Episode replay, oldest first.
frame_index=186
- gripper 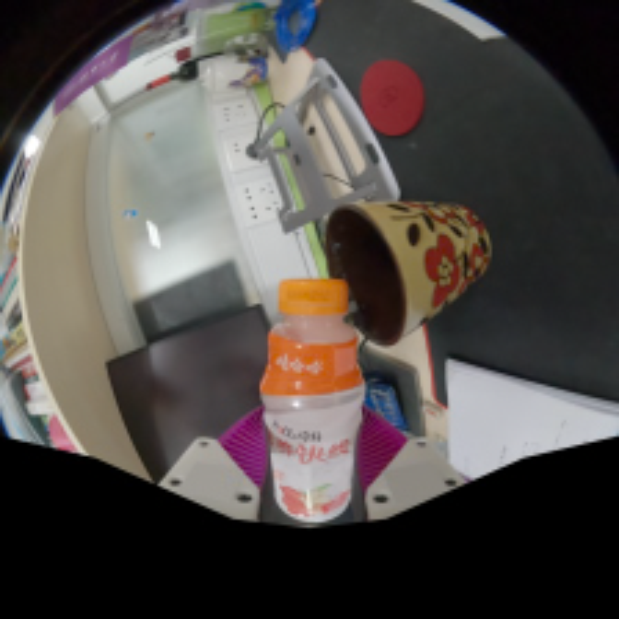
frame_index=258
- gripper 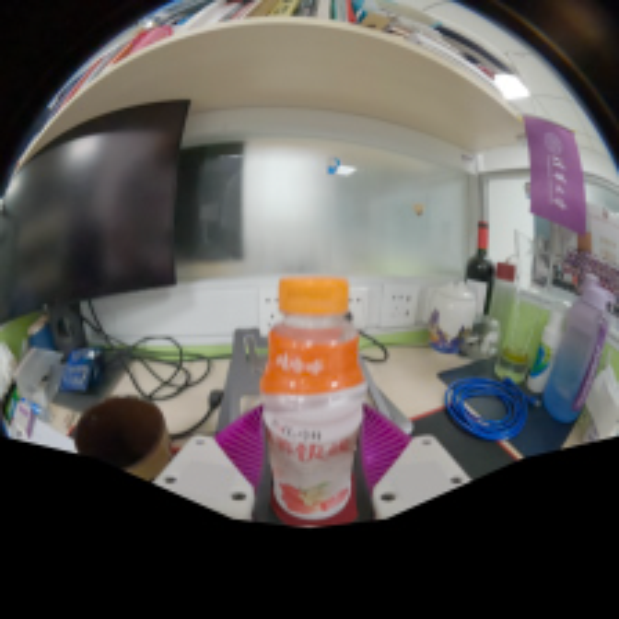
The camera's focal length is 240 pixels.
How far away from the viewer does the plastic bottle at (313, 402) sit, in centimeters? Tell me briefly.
Estimated at 10.1 centimetres.
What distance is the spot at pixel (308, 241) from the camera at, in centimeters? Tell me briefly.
Somewhere near 42.0 centimetres.
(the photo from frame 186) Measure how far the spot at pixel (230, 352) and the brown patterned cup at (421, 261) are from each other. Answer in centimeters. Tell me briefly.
The distance is about 32.3 centimetres.
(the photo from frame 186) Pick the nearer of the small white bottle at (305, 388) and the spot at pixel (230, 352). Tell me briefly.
I'd say the small white bottle at (305, 388).
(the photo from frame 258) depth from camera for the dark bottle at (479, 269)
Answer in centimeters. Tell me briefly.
41.4 centimetres, roughly.
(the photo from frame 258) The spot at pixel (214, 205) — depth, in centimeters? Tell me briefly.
The depth is 36.7 centimetres.
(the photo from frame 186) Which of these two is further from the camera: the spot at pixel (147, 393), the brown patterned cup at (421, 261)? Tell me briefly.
The spot at pixel (147, 393) is more distant.
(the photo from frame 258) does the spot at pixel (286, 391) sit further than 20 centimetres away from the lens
No.
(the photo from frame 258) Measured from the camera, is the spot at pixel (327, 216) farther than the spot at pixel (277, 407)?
Yes.
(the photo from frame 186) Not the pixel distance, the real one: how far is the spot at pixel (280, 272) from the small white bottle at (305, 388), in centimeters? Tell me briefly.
About 35.1 centimetres apart.
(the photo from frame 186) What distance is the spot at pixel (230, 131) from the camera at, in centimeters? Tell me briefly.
Looks like 36.3 centimetres.
